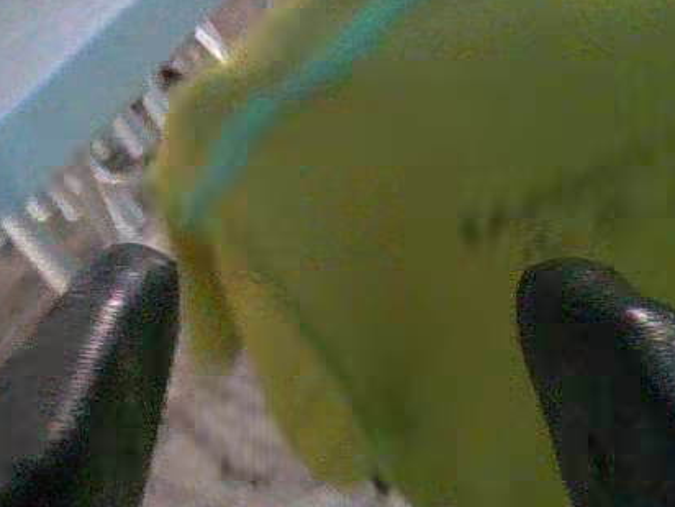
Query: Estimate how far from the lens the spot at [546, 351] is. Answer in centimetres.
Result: About 9.3 cm.
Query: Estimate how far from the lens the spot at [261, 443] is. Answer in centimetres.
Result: About 105.3 cm.
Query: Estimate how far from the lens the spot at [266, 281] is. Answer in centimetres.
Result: About 20.4 cm.
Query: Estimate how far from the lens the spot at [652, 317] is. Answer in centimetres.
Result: About 7.5 cm.
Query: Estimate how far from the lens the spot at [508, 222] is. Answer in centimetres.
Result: About 19.6 cm.
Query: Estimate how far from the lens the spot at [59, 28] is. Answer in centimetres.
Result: About 43.4 cm.
